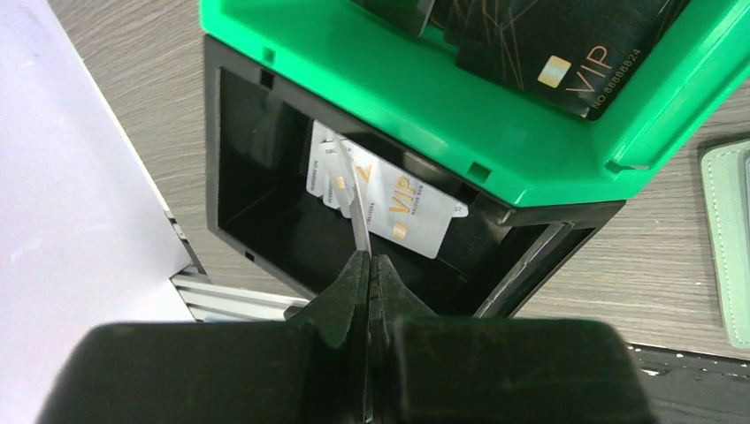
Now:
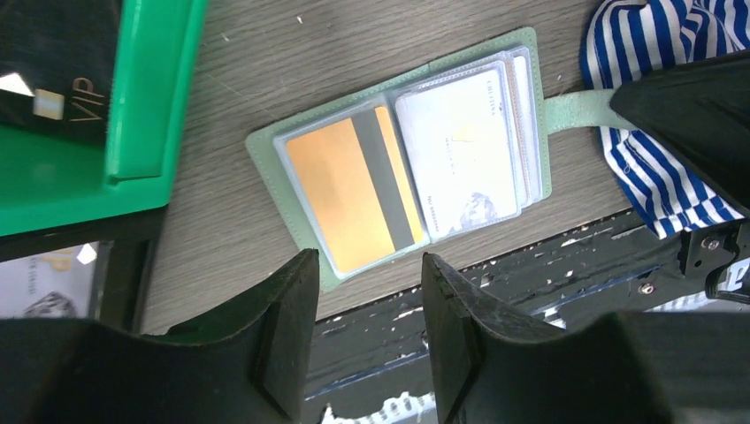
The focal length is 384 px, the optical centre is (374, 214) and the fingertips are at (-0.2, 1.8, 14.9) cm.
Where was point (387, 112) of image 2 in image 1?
out of view
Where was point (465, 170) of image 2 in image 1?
out of view
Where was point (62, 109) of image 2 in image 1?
[562, 77]
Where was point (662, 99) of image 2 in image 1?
out of view
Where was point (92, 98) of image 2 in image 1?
[598, 69]
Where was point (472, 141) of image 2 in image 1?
out of view
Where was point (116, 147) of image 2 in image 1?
[639, 132]
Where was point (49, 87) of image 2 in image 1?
[564, 55]
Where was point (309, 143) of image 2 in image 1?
out of view
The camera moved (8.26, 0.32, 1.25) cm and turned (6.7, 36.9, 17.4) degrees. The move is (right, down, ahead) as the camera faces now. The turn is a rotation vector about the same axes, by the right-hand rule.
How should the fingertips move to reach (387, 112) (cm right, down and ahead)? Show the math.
Match in image 1: out of view, so can't triangulate
Depth by eye ≈ 19.2 cm
Right of the camera = (x - centre x) × depth / focal length = (387 - 374) × 19.2 / 384 = 0.7 cm
Down from the camera = (y - centre y) × depth / focal length = (112 - 214) × 19.2 / 384 = -5.1 cm
From the fingertips = (right, down, depth) - fingertips = (0.7, -5.1, 19.2) - (-0.2, 1.8, 14.9) = (0.9, -6.9, 4.3) cm
Is that point where the fingertips would close? no
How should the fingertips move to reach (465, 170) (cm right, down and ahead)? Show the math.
Match in image 1: out of view, so can't triangulate
Depth by eye ≈ 21.0 cm
Right of the camera = (x - centre x) × depth / focal length = (465 - 374) × 21.0 / 384 = 5.0 cm
Down from the camera = (y - centre y) × depth / focal length = (170 - 214) × 21.0 / 384 = -2.4 cm
From the fingertips = (right, down, depth) - fingertips = (5.0, -2.4, 21.0) - (-0.2, 1.8, 14.9) = (5.2, -4.2, 6.1) cm
Is that point where the fingertips would close? no
